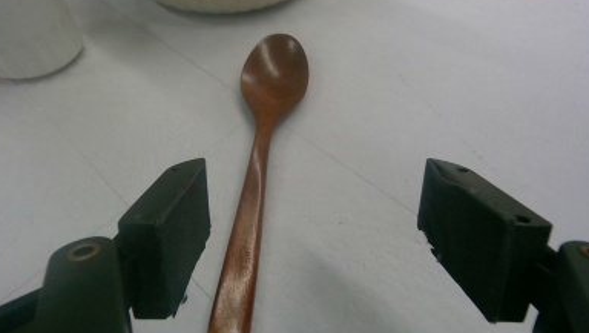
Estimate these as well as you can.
Quick one: depth of the surface at (6, 257) in meters?
Answer: 0.145 m
which one is more distant the surface at (28, 160) or the surface at (482, 60)
Answer: The surface at (482, 60)
How far from the camera would you say the surface at (531, 174) is in meters?
Answer: 0.182 m
camera to the surface at (526, 128) distance pls
Measure in meters.
Answer: 0.202 m
